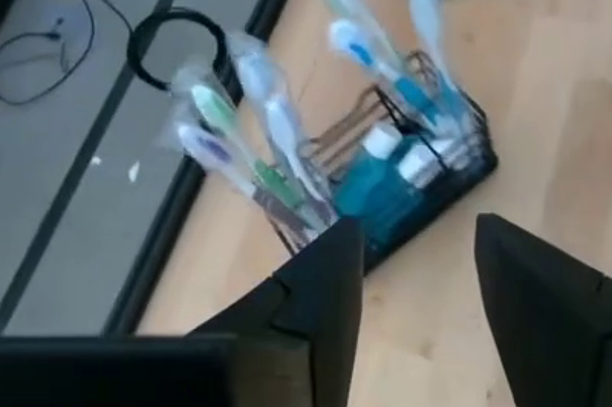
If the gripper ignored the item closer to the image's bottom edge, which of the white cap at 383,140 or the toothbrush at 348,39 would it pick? The toothbrush.
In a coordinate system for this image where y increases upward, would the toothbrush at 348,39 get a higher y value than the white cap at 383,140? Yes.
